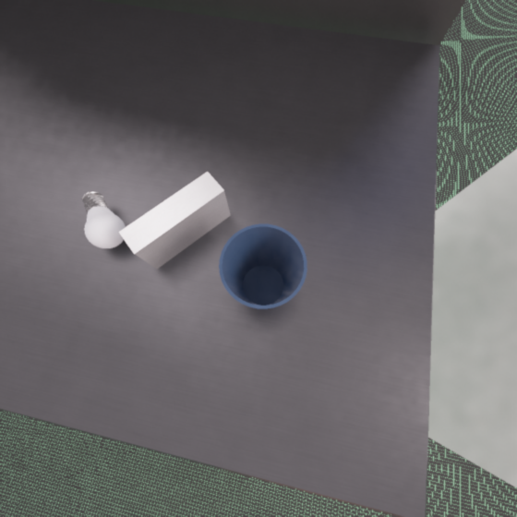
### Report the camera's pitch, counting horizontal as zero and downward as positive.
73°.

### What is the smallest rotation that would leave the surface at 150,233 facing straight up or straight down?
0°.

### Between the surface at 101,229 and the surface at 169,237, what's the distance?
8.8 cm.

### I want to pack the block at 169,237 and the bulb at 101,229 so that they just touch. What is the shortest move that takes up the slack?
2.3 cm.

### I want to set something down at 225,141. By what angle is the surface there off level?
0°.

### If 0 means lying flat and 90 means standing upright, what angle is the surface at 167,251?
90°.

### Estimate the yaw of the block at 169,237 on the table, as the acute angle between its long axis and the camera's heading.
54°.

